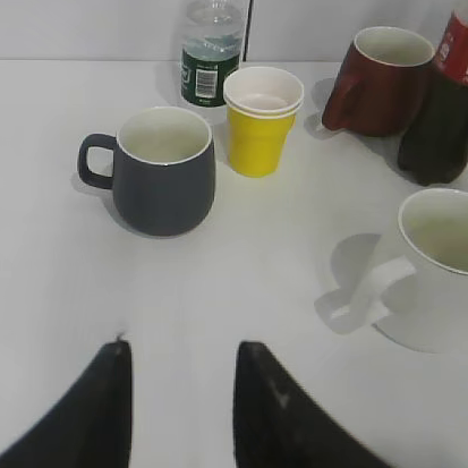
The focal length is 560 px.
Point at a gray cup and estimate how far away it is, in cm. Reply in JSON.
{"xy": [164, 171], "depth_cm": 42.4}
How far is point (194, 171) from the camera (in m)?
0.43
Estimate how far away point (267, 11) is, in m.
0.65
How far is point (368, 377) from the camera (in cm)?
39.3
